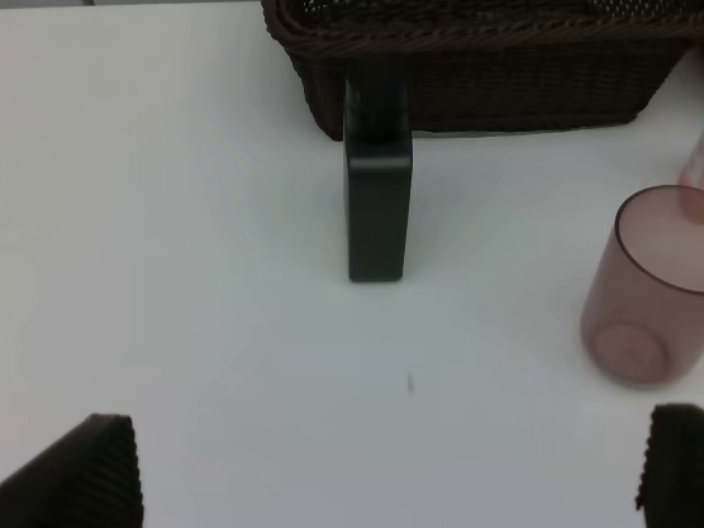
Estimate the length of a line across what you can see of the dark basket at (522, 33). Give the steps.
Physical size ≈ 25.9 cm
Opposite edges: (276, 38), (695, 38)
Size in the image = 695 − 276 = 419 px
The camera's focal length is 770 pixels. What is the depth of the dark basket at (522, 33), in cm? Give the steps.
Distance from the camera = focal length × physical size / size in the image = 770 × 25.9 / 419 = 47.6 cm
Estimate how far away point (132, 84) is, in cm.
57.5
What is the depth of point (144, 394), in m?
0.413
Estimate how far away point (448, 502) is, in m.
0.381
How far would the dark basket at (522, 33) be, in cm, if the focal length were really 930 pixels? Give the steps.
Distance from the camera = focal length × physical size / size in the image = 930 × 25.9 / 419 = 57.5 cm
